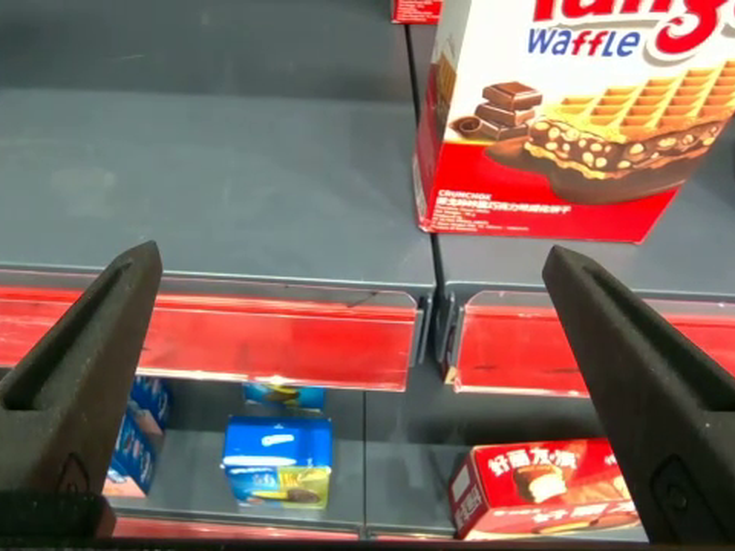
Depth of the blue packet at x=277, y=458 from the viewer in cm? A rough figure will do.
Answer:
about 46 cm
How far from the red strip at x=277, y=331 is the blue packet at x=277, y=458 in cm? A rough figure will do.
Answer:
about 28 cm
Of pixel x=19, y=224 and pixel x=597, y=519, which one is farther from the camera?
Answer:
pixel x=597, y=519
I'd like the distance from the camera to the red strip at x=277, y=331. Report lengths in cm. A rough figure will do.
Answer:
about 21 cm
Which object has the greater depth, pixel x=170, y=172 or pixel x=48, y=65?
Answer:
pixel x=48, y=65
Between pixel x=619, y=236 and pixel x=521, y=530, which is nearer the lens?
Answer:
pixel x=619, y=236
